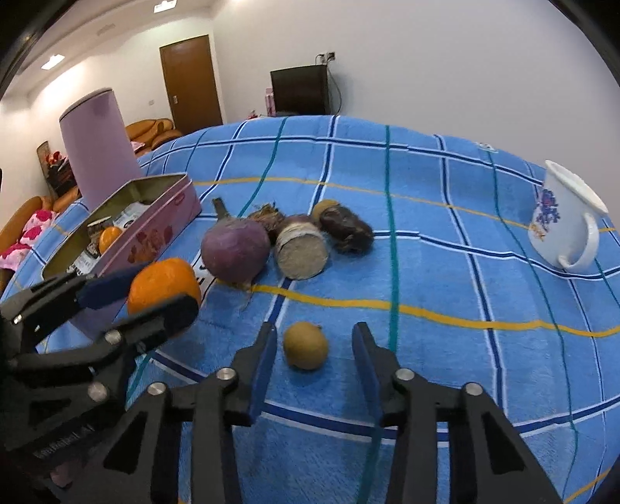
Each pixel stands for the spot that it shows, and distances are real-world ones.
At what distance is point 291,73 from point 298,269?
78.20 inches

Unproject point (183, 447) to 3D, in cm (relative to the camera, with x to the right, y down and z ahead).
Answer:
(-7.2, 10.0, 8.8)

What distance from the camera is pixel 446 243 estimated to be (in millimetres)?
189

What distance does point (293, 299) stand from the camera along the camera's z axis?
161 mm

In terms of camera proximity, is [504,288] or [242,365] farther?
[504,288]

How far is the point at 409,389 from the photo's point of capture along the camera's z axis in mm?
67

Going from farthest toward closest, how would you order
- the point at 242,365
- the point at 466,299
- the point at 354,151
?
1. the point at 354,151
2. the point at 466,299
3. the point at 242,365

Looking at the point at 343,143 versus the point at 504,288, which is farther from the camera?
the point at 343,143

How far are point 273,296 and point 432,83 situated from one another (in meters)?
1.336

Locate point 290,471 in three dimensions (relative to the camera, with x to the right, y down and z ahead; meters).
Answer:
(-0.011, 0.100, 0.084)

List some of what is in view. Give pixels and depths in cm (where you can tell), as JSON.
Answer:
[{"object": "purple turnip", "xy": [235, 248], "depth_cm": 14.9}, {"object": "dark fruit", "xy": [347, 229], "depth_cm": 16.7}, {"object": "cut root", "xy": [301, 251], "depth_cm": 16.1}, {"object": "lilac jug", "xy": [99, 145]}, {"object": "small yellow-brown round fruit", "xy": [305, 345], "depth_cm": 11.6}, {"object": "white mug", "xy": [568, 225]}]

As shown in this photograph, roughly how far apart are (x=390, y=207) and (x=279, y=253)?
0.441 feet

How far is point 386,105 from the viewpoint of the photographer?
1147 mm

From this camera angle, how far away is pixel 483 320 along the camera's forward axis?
134 mm

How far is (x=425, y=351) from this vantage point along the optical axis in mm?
124

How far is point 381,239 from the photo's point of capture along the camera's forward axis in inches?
7.73

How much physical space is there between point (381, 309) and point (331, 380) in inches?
2.17

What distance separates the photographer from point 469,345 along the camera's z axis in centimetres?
12.3
